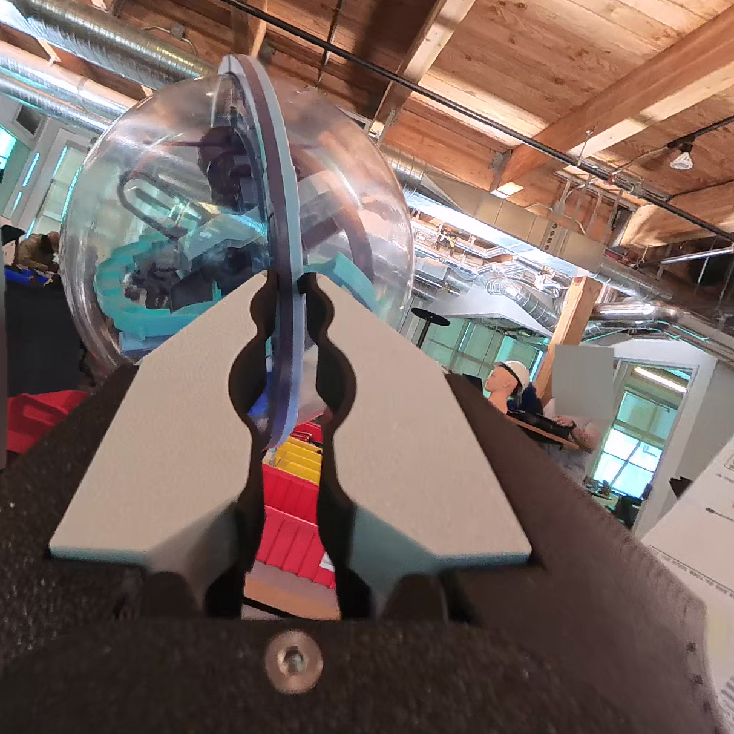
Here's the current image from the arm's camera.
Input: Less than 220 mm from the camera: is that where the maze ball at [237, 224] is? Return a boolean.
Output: True
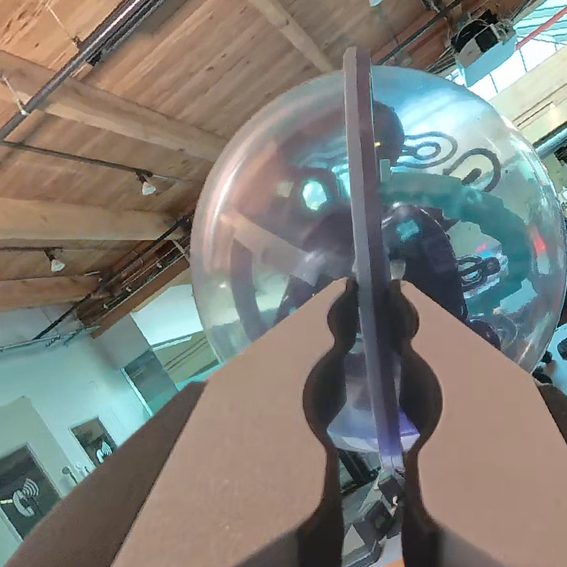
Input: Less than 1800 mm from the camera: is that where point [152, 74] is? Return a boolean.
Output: False
